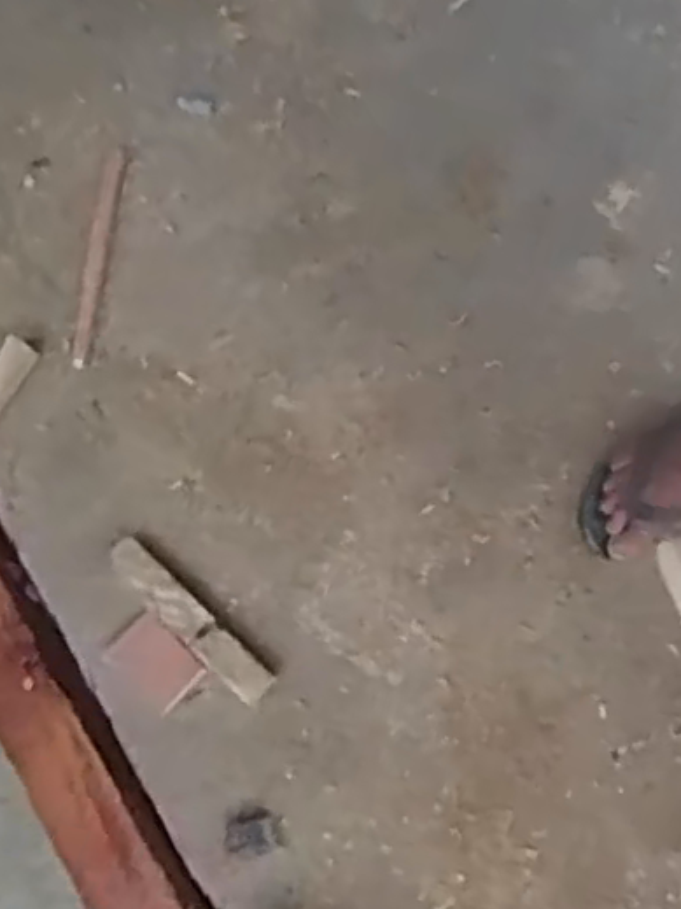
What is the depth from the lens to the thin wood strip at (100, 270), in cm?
129.8
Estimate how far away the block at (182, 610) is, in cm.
117.1
